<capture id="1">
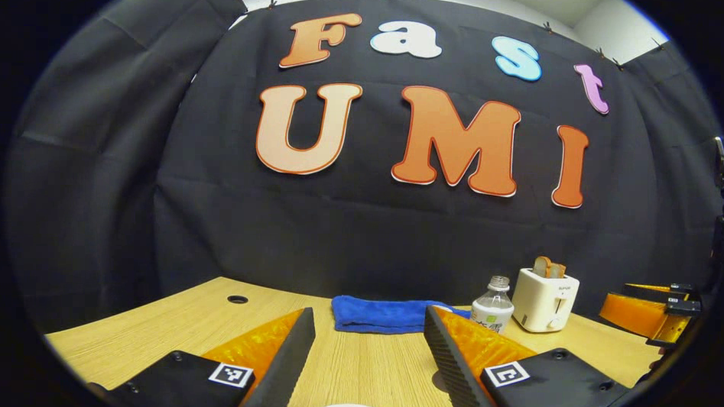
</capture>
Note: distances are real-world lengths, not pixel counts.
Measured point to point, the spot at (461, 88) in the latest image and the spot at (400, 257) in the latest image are 625 mm apart.
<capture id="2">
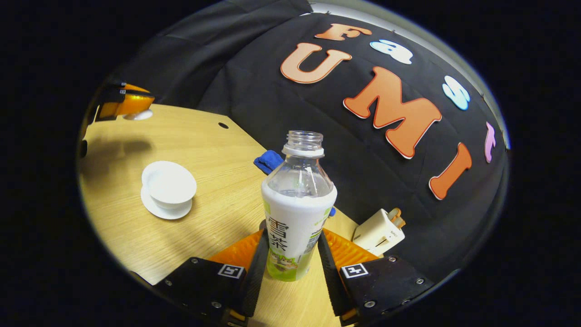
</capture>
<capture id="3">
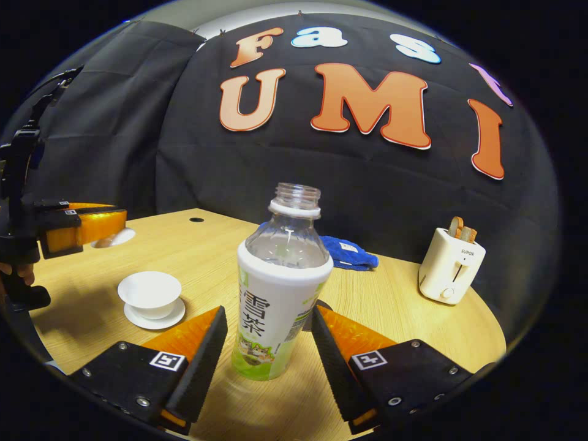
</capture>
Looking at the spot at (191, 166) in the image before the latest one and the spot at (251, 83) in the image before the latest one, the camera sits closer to the spot at (191, 166) in the image before the latest one.
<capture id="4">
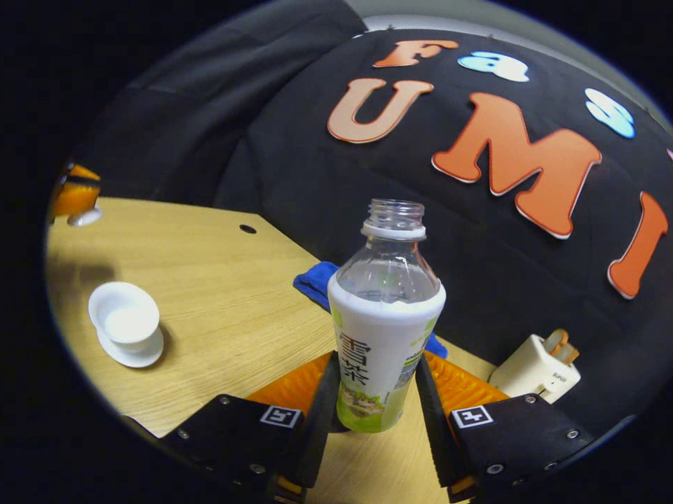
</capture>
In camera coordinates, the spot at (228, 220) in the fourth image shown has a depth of 619 mm.
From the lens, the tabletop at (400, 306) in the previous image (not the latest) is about 304 mm away.
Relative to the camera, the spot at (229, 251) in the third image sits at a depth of 441 mm.
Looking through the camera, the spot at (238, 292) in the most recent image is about 348 mm away.
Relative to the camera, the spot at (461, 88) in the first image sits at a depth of 651 mm.
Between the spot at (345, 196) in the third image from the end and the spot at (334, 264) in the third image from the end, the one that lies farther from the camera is the spot at (345, 196) in the third image from the end.
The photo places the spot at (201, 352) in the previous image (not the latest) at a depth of 71 mm.
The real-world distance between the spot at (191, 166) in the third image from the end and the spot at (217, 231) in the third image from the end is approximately 192 mm.
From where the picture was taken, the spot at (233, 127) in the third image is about 608 mm away.
